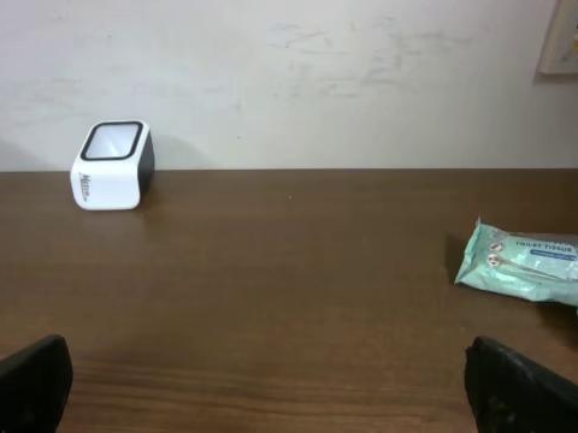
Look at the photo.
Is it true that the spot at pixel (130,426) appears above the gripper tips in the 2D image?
No.
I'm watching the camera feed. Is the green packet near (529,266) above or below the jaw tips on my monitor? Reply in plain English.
The green packet near (529,266) appears above the jaw tips in the image.
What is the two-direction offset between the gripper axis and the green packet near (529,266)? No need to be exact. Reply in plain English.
To center the green packet near (529,266) on the tool axis, the gripper moves 9 in right and 4 in down.
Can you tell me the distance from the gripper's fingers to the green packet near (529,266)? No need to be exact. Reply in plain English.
Measured from the fingertips, the green packet near (529,266) is 13 in away.
